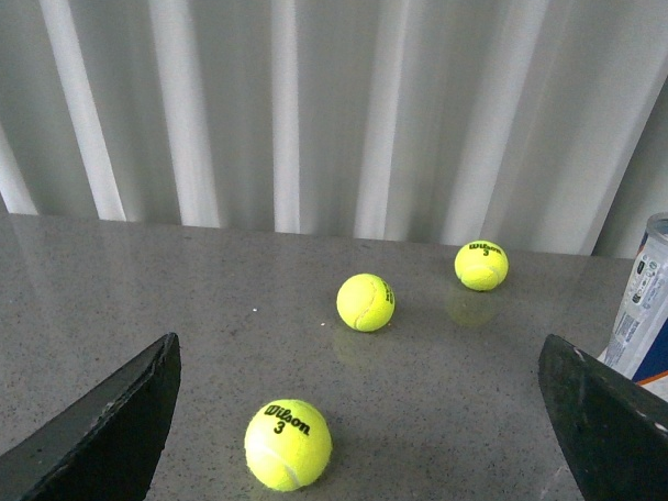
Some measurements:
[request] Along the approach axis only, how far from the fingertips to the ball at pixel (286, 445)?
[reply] Approximately 13.3 cm.
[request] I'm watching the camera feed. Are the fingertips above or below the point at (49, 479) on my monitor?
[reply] In the shot, the fingertips are above the point at (49, 479).
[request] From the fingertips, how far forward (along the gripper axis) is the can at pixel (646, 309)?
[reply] The can at pixel (646, 309): 19.0 cm.
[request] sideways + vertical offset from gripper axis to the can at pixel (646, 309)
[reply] The alignment correction needed for the can at pixel (646, 309) in the gripper's frame is 24.4 cm right and 12.9 cm down.
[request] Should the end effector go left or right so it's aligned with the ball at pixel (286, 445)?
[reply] Left!
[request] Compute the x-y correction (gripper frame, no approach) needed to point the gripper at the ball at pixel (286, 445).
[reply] The in-plane displacement from the gripper axis to the ball at pixel (286, 445) amounts to 3.1 cm left and 21.0 cm down.
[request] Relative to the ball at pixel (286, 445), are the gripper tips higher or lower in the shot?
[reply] The gripper tips are higher in the shot.
